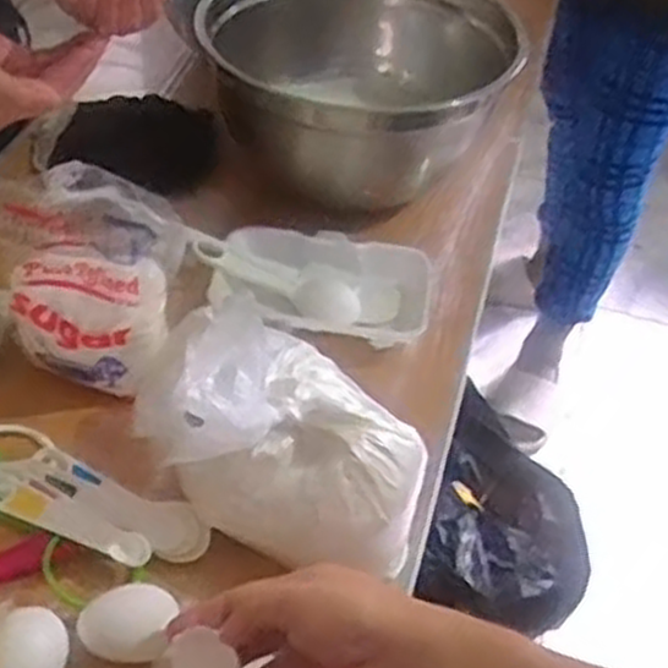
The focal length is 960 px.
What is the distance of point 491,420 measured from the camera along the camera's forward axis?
159.8cm

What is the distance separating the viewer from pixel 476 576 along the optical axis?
4.116 feet

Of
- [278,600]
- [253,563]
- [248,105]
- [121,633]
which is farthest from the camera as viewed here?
[248,105]

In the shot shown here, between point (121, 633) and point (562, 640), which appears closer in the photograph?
point (121, 633)

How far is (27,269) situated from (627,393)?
1447mm

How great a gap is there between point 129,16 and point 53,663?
0.404 meters

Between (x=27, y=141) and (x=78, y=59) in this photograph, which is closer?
(x=78, y=59)

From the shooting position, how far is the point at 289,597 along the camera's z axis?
0.470 m

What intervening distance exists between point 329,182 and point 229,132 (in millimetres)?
101

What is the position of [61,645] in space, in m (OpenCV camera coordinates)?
(-0.151, 0.173, 0.525)

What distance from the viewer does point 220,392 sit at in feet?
1.705

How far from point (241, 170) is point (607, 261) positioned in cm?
91.8

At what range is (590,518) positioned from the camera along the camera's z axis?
1.892 m

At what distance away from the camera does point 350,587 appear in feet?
1.516

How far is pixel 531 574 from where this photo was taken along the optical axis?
1.298 metres

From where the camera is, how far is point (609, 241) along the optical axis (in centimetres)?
157.5

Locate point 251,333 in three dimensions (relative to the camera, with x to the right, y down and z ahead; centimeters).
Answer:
(-4.7, 0.0, 54.7)

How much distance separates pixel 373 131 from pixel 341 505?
0.337 meters

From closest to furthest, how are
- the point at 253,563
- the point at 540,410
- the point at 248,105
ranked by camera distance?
the point at 253,563 < the point at 248,105 < the point at 540,410

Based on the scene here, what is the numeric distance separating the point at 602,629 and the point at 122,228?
163.9 centimetres

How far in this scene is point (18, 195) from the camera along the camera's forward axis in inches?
22.18

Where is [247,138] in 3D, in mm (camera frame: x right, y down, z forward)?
(-73, -165, 807)

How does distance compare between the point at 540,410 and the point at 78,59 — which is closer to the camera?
the point at 78,59
